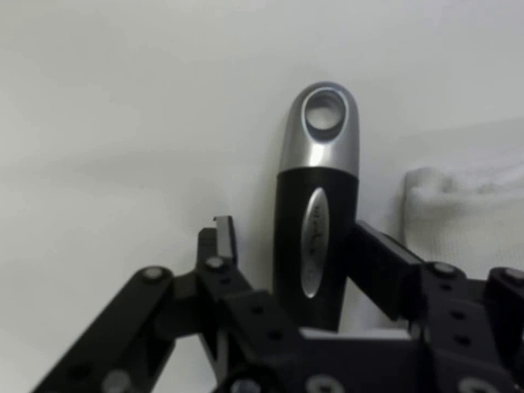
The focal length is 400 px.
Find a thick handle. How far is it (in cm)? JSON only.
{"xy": [317, 190], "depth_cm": 14.8}
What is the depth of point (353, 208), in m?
0.154
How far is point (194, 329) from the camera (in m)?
0.122
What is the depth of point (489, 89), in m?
0.159
